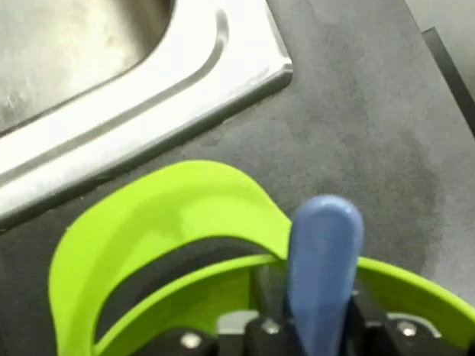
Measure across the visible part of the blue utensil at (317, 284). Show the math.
True size ≈ 1.7 cm
Edges: (288, 280), (352, 290)
Apparent size = sqrt((352 - 288)^2 + (290 - 280)^2) = 65 px
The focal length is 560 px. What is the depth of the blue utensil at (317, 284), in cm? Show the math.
Depth = focal length * true size / apparent size = 560 * 1.7 / 65 = 14.6 cm
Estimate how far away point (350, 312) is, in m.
0.15
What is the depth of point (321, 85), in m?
0.28
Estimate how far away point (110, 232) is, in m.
0.20
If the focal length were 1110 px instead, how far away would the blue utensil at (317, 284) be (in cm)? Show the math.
Depth = focal length * true size / apparent size = 1110 * 1.7 / 65 = 29.0 cm
